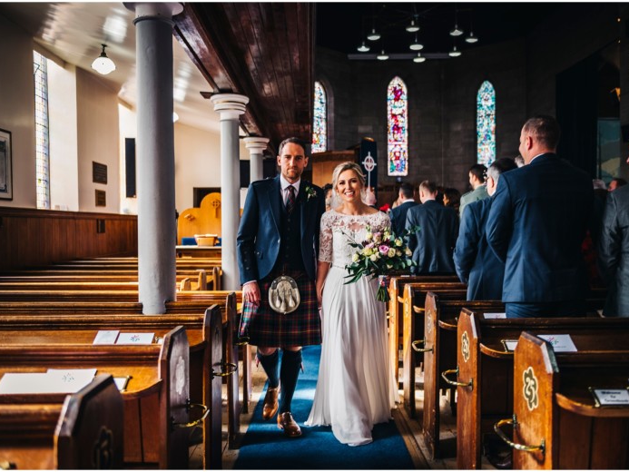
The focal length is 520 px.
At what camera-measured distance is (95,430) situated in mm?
1262

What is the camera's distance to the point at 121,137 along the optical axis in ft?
43.2

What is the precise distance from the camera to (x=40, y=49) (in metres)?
7.96

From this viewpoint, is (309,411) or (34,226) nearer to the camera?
(309,411)

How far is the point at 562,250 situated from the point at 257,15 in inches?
130

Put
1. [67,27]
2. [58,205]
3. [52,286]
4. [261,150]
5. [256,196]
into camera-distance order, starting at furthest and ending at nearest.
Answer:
1. [261,150]
2. [58,205]
3. [67,27]
4. [52,286]
5. [256,196]

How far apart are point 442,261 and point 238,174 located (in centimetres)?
345

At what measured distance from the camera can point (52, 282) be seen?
486 cm

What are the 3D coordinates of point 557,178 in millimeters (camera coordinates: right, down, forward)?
(1237, -293, 2650)

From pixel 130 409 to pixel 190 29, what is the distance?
3.47 m

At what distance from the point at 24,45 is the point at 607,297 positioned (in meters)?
7.86

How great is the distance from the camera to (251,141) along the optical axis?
10901mm

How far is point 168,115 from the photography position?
3870 millimetres

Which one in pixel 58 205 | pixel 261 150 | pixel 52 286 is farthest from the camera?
pixel 261 150

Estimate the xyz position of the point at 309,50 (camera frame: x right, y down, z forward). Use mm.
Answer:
(-58, -2012, 5685)

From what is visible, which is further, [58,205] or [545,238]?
[58,205]

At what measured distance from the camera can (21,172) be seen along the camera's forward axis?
24.2 feet

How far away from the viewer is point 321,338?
3.33m

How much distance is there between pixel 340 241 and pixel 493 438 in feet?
4.77

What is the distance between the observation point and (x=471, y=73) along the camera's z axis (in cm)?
1835

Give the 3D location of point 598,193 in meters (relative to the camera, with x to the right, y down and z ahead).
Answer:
(2.07, -0.31, 3.79)

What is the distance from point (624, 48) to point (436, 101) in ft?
30.1

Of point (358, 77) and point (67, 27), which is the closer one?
point (67, 27)
